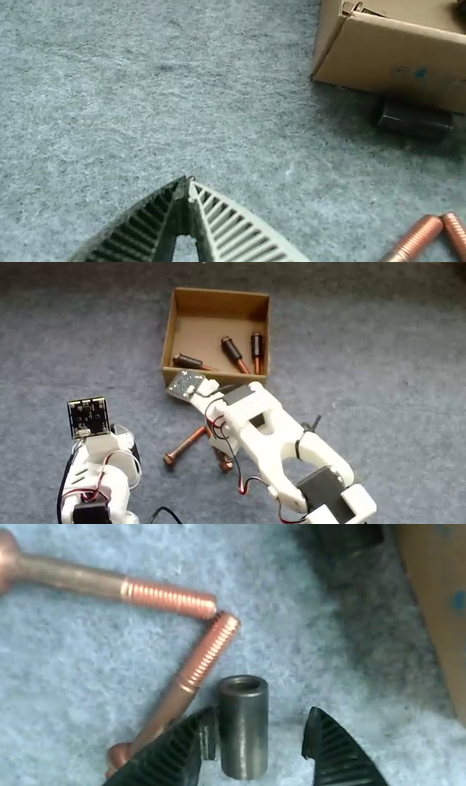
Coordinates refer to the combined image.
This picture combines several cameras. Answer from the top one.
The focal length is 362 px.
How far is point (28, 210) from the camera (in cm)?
17.2
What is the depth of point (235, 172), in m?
0.183
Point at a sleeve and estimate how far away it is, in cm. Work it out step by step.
Position in the image: (414, 118)
Endpoints: (409, 136), (417, 106)
Size in the image = √((417 - 409)² + (136 - 106)²) = 31 px
True size ≈ 1.6 cm
Depth = focal length · true size / size in the image = 362 · 1.6 / 31 = 18.7 cm
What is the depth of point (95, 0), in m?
0.231
